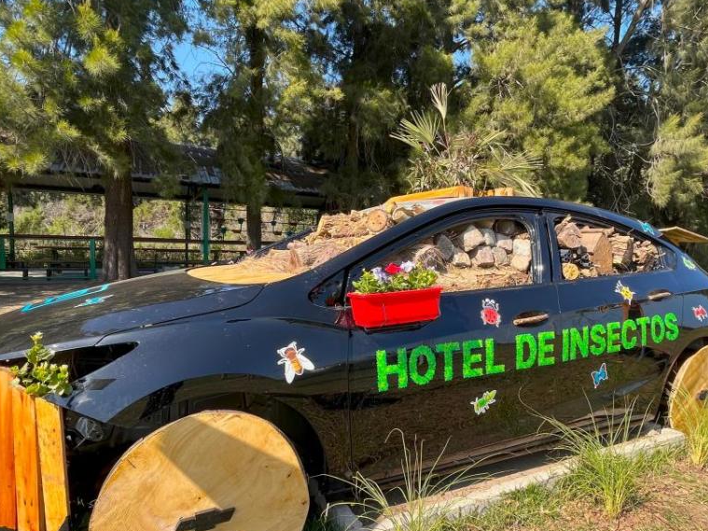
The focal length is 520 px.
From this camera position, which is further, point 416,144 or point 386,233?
point 416,144

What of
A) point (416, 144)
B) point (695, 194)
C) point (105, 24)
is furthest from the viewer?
point (695, 194)

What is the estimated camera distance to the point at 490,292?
256 centimetres

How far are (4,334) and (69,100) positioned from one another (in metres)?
8.37

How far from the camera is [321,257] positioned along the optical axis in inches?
108

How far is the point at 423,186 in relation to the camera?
38.2ft

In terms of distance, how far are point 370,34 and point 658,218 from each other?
1348 centimetres

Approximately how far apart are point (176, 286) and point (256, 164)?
9964mm

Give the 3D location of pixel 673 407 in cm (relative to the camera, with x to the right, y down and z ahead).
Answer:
(209, 93, 320)

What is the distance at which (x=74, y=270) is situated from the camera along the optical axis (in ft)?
56.3

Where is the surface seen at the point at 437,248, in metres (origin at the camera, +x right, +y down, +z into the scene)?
(0.46, -0.09, 2.77)

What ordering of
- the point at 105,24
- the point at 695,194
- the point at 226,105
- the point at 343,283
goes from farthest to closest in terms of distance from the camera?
the point at 695,194
the point at 226,105
the point at 105,24
the point at 343,283

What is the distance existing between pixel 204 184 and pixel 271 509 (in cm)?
1423

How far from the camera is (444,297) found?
2452 mm

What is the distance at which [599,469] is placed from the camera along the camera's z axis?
98.0 inches

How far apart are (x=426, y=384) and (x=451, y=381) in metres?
0.14

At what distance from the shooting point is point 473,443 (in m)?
2.51

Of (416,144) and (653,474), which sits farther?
(416,144)

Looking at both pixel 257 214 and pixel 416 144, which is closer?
pixel 416 144

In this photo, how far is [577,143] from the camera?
43.1ft

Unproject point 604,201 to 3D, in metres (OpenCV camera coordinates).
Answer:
(8.74, -2.22, 17.32)

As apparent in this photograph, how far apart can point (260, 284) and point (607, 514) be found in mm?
2034

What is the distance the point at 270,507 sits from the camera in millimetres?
2014
